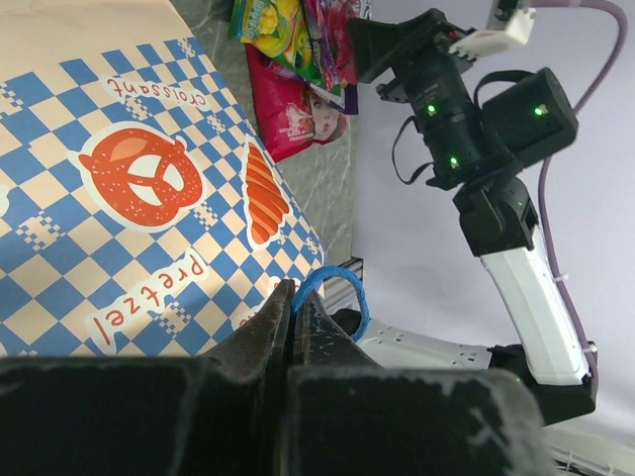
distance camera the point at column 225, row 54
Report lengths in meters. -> 0.496 meters
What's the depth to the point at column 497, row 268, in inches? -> 16.4 inches
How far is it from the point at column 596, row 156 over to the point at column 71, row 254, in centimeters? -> 77.0 centimeters
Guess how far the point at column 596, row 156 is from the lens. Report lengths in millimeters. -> 659 millimeters
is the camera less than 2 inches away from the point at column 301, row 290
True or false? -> False
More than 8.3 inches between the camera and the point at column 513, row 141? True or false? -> True
